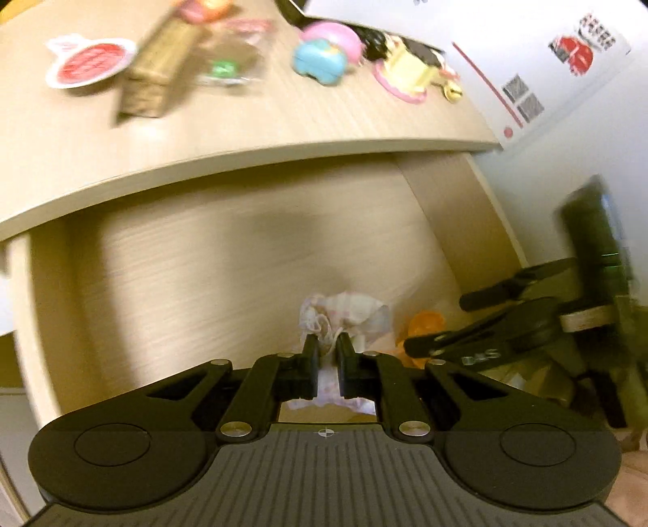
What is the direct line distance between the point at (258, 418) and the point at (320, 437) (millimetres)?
16 millimetres

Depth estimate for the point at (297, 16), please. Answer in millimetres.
212 millimetres

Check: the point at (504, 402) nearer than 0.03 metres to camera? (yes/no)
No

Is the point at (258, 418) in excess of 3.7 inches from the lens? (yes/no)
No

